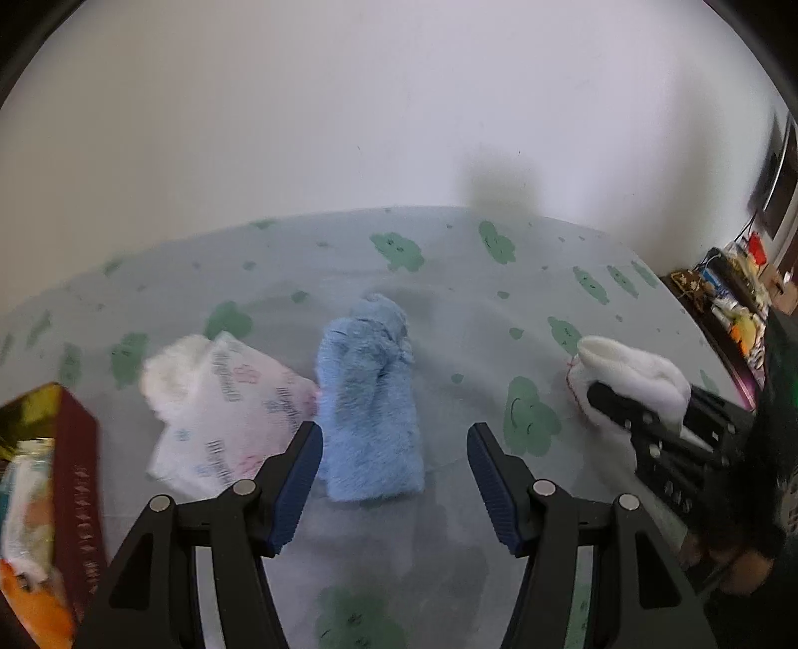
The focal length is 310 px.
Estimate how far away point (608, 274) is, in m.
0.35
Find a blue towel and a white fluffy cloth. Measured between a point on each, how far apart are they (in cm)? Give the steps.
Blue towel: pixel (367, 418), depth ≈ 15.5 cm
White fluffy cloth: pixel (644, 377), depth ≈ 13.1 cm
Offset across the image ≈ 15.8 cm
Depth offset = 15.5 - 13.1 = 2.4 cm
Distance = √(offset across the image² + depth offset²) = √(15.8² + 2.4²) = 16.0 cm
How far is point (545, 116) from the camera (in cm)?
27.6
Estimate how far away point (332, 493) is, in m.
0.14
